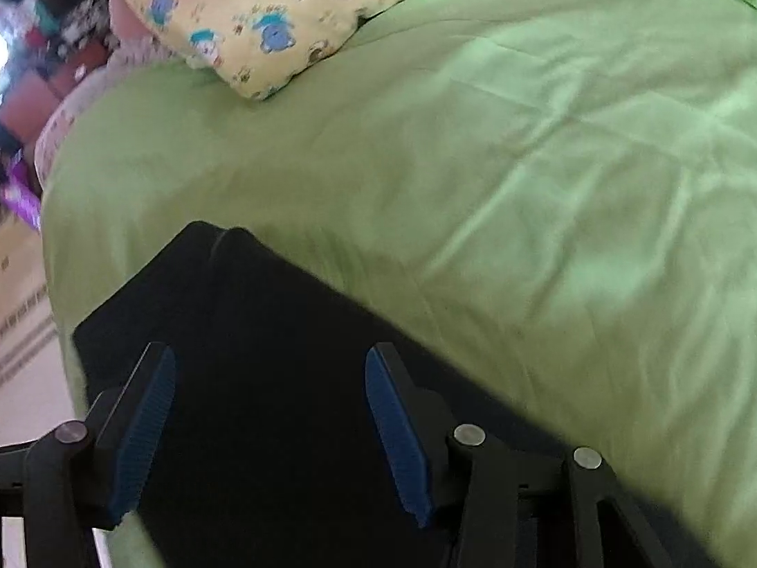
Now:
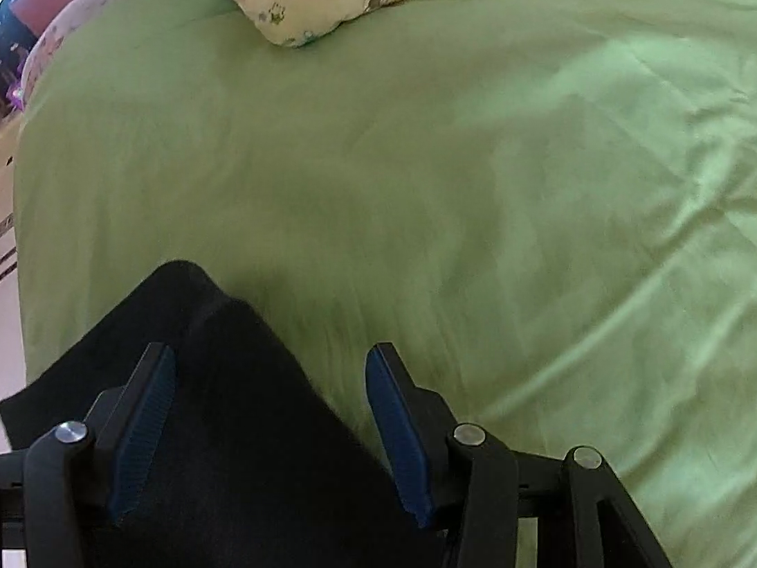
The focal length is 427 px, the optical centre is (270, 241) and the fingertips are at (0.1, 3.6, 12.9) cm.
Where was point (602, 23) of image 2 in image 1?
[477, 29]
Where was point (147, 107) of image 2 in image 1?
[155, 159]
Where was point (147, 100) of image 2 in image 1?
[155, 153]
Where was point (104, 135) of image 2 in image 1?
[123, 185]
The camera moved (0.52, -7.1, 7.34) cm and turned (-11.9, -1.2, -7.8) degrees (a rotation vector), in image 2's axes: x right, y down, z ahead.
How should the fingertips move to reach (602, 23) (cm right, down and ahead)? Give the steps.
Match in image 1: (477, 29)
Lens distortion: too large to triangulate
Depth by eye: about 15.5 cm
Right of the camera: about 18.0 cm
Down from the camera: about -11.8 cm
From the fingertips = (right, down, depth) - fingertips = (18.0, -11.8, 15.5) - (0.1, 3.6, 12.9) = (17.9, -15.4, 2.6) cm
Between the fingers? no
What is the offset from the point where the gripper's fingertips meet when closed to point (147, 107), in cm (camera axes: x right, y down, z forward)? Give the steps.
Match in image 1: (155, 159)
Lens distortion: small
Corrected for the turn = (155, 159) rotated by (11.9, 1.2, 7.8) degrees = (176, 47)
Parallax in y = 47 - 107 = -60 px
Pixels from centre = 47 - 241 = -194 px
Depth = (focal length * move down - pixels from centre * move ahead) / parallax = (427 * (-7.1) - (-194) * 7.34) / (-60) = (-3031.7 - (-1423.96)) / (-60) = -1607.74 / (-60) = 26.8 cm
Right of the camera: about -8.3 cm
Down from the camera: about -9.0 cm
From the fingertips = (right, down, depth) - fingertips = (-8.3, -9.0, 26.8) - (0.1, 3.6, 12.9) = (-8.4, -12.6, 13.9) cm
Between the fingers? no
